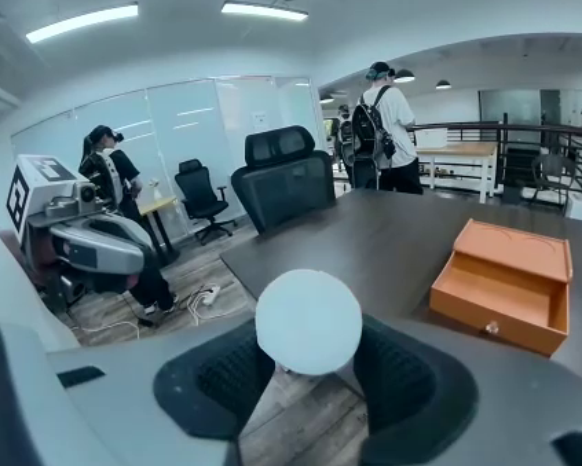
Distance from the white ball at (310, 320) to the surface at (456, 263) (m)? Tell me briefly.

Approximately 0.5 m.

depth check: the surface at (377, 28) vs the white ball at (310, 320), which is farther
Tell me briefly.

Probably the surface at (377, 28).

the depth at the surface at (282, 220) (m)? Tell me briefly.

1.0 m from the camera.

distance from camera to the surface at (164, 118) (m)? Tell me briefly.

Maybe 2.6 m.

